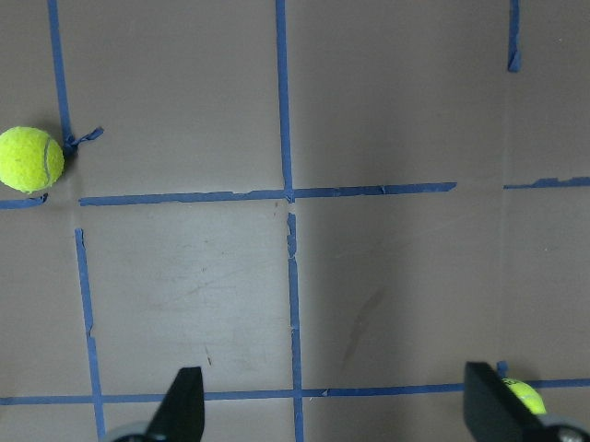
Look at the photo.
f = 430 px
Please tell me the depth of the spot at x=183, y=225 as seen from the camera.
48.0 centimetres.
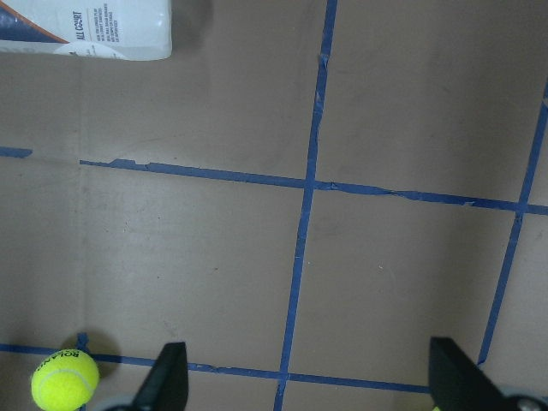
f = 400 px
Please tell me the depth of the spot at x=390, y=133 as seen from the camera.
42.2 centimetres.
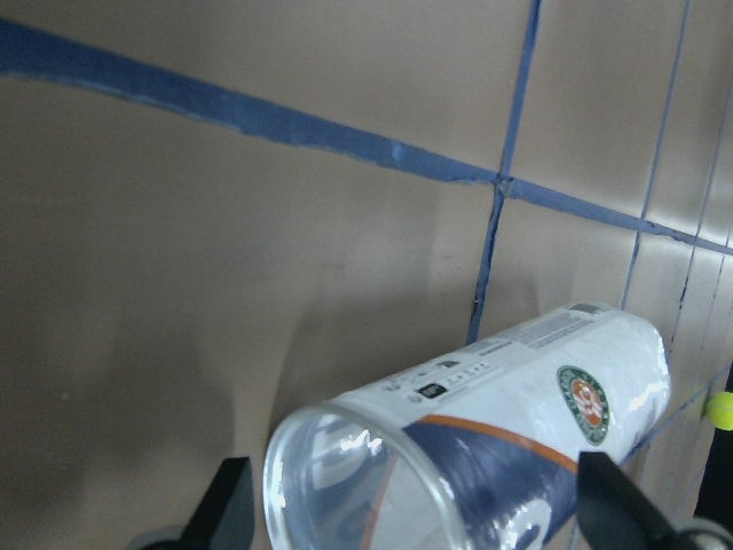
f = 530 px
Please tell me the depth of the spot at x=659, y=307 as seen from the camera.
53.7 centimetres.
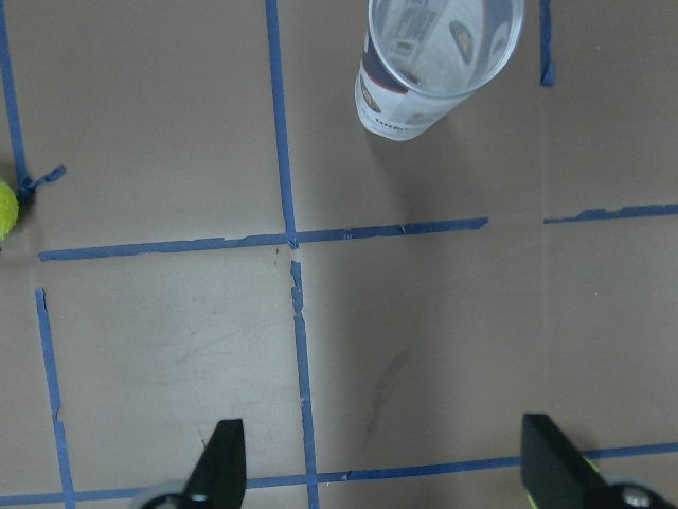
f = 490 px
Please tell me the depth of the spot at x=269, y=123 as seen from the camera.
44.5 centimetres.
